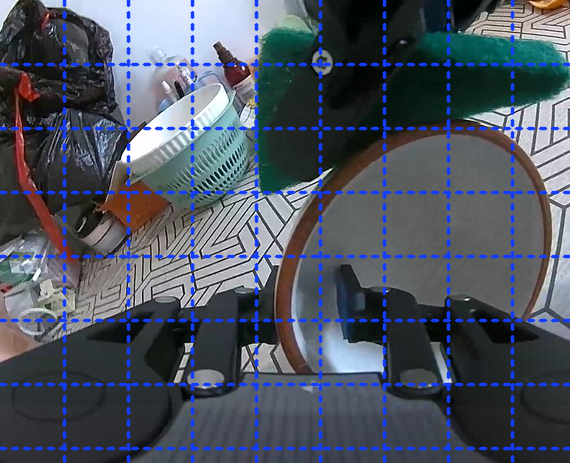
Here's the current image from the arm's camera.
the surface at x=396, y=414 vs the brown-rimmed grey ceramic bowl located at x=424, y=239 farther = the brown-rimmed grey ceramic bowl located at x=424, y=239
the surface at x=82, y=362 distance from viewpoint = 6 centimetres
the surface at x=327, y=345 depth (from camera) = 12 centimetres
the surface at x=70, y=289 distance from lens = 47 centimetres
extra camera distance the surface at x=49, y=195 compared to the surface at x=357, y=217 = 31 centimetres
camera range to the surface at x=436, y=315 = 9 centimetres
